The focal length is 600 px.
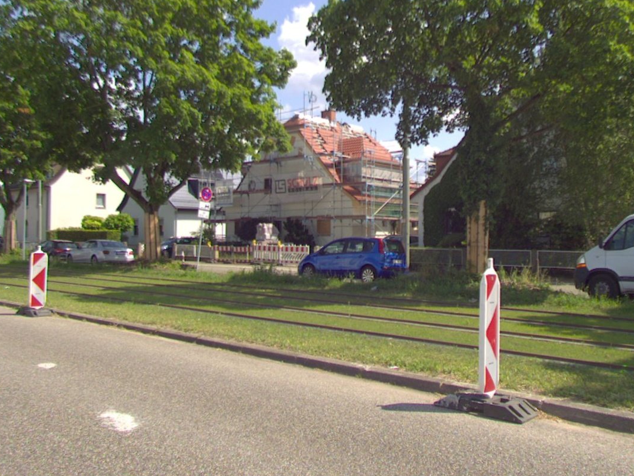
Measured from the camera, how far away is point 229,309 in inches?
513

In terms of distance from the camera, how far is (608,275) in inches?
548

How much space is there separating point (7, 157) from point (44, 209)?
27.6 meters

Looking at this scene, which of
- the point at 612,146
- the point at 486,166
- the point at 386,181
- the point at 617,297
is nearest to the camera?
the point at 617,297

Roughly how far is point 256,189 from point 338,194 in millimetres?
7960

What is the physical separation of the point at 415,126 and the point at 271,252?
1577cm

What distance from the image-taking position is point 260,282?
19.7m

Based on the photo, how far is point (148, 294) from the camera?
16.2 metres

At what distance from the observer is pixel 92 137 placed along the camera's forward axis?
26.5m

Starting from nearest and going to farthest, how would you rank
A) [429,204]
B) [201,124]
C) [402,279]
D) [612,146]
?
[402,279]
[612,146]
[201,124]
[429,204]

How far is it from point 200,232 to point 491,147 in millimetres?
33510

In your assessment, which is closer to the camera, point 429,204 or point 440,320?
point 440,320

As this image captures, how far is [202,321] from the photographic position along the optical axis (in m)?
10.9

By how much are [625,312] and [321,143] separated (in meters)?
31.3

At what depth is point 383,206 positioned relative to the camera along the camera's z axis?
1518 inches

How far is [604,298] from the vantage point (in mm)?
12574

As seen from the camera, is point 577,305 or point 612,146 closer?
point 577,305

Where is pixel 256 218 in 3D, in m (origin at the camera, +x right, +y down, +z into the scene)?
(-4.36, -1.35, 43.34)

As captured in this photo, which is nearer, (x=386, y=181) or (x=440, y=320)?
(x=440, y=320)

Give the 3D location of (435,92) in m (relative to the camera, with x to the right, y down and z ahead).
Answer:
(4.36, -5.15, 21.49)

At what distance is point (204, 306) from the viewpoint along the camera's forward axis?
536 inches

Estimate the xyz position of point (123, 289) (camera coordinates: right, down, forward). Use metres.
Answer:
(-5.87, 1.50, 18.37)

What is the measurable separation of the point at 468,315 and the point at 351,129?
36.4m
